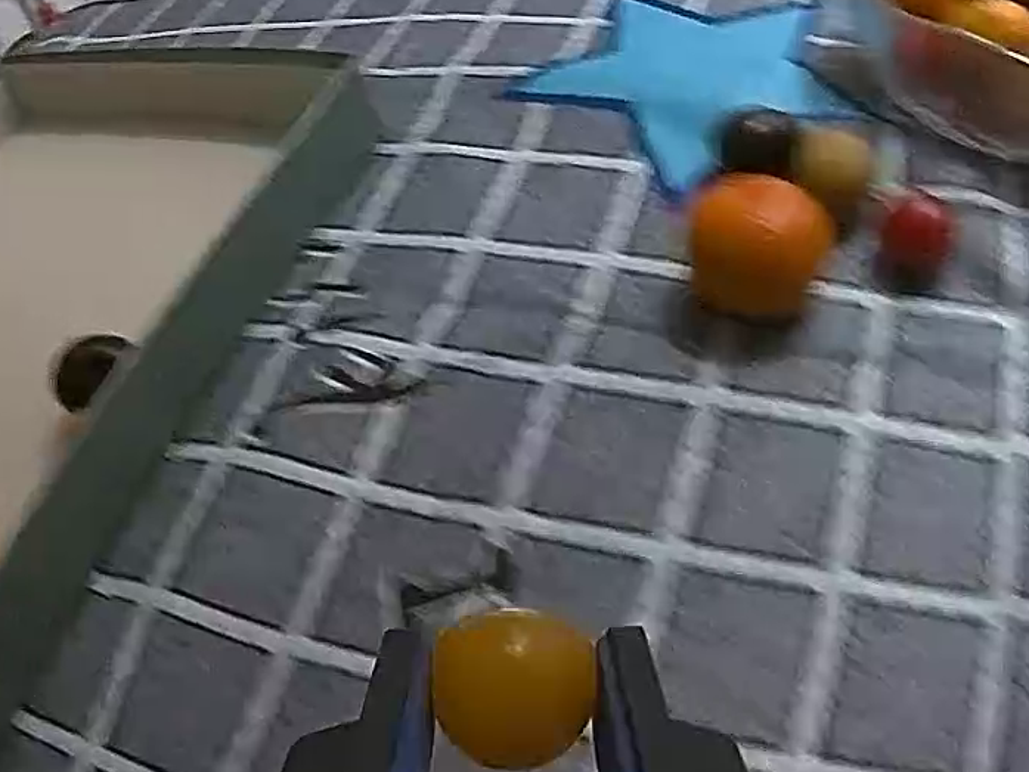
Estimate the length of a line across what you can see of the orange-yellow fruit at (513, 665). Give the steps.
Physical span ~ 2.1 cm
Opposite edges: (513, 608), (513, 768)
Span in the image = 768 - 608 = 160 px
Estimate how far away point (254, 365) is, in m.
0.252
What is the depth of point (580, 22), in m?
0.327
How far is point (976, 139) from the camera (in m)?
0.247
